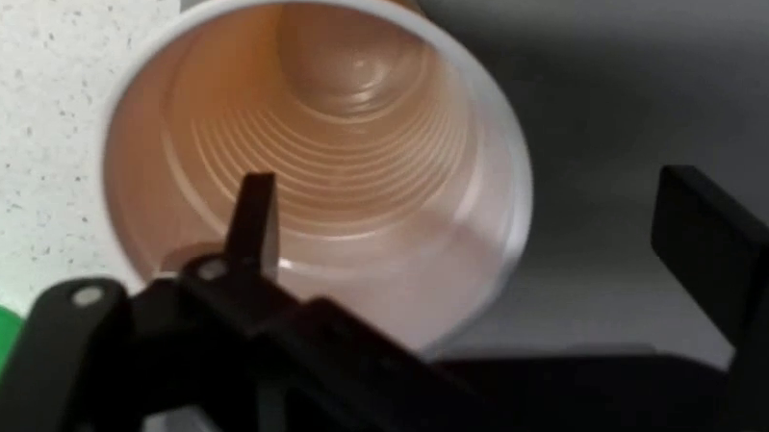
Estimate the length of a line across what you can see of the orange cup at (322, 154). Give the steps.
Real size ≈ 8.8 cm
Edges: (108, 99), (532, 209)
Size in pixels = √((532 − 108)² + (209 − 99)²) = 438 px
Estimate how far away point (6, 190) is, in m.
0.295
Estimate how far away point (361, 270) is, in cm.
18.8
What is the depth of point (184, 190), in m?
0.189
